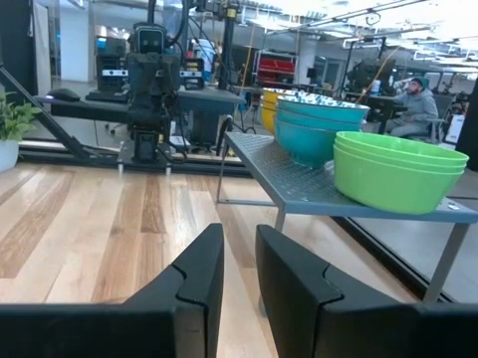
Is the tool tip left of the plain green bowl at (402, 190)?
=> Yes.
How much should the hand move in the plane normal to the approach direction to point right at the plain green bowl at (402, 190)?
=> 0.166 metres right, 0.054 metres down.
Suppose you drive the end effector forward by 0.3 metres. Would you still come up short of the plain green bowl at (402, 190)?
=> No.
